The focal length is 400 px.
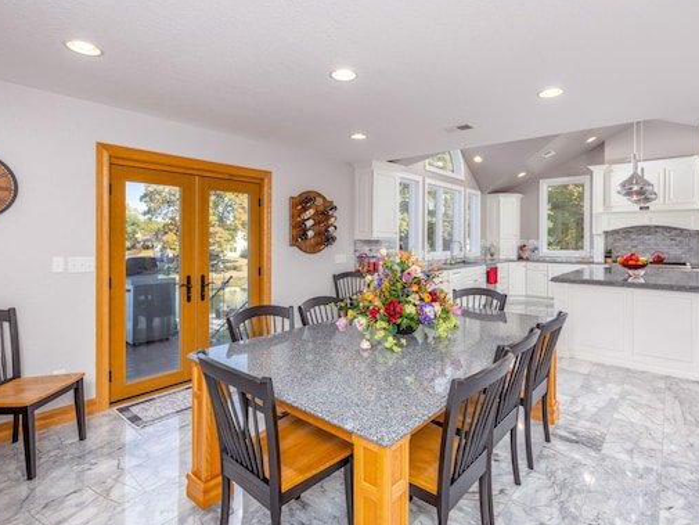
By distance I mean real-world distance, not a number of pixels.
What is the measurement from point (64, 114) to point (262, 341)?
7.41ft

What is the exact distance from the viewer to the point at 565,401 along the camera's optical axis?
3.08m

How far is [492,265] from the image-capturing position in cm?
757

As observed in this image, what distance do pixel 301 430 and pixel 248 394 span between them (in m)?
0.54

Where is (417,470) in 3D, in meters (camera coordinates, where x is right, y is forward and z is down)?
(0.27, 1.53, 0.81)

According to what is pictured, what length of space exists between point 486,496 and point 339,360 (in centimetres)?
88

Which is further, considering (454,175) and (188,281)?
(454,175)

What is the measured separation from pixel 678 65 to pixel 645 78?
0.19m

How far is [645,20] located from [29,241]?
3.84m

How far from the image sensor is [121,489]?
2.22m

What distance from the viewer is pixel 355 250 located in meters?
5.26

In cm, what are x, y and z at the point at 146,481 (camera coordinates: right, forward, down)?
(-110, 229, 120)

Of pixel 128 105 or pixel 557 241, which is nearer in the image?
pixel 128 105

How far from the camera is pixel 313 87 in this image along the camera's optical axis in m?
2.64

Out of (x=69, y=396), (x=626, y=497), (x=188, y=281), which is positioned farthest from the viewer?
(x=188, y=281)

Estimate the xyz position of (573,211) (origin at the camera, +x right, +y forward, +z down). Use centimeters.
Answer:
(462, 778, -105)

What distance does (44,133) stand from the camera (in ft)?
9.59

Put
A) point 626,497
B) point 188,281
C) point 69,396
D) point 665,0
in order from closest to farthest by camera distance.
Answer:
1. point 665,0
2. point 626,497
3. point 69,396
4. point 188,281

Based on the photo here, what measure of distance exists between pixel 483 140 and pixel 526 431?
9.10 ft

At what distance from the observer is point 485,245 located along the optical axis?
27.3 feet

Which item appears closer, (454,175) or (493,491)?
(493,491)

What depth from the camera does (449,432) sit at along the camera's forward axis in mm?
1273

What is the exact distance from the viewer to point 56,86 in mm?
2797
